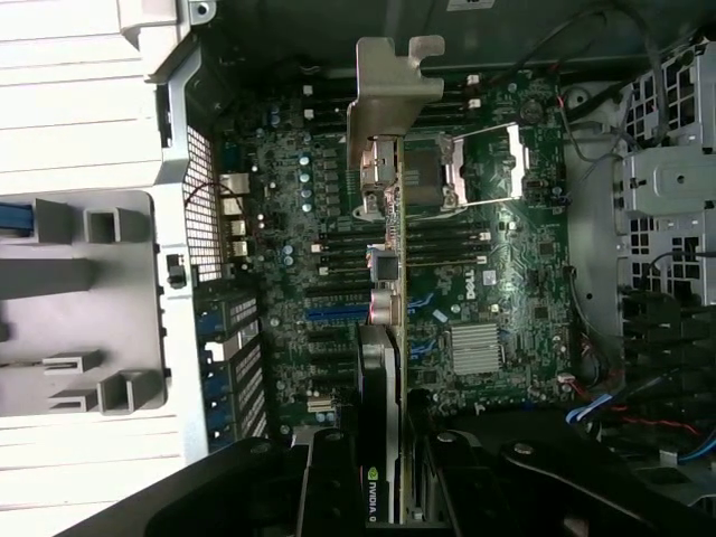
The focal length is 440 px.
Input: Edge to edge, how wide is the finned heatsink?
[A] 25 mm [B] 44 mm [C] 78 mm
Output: [B]
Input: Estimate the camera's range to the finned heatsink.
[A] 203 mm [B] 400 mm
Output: [B]
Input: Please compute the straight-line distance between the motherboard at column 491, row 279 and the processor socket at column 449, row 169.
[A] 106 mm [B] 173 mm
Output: [A]
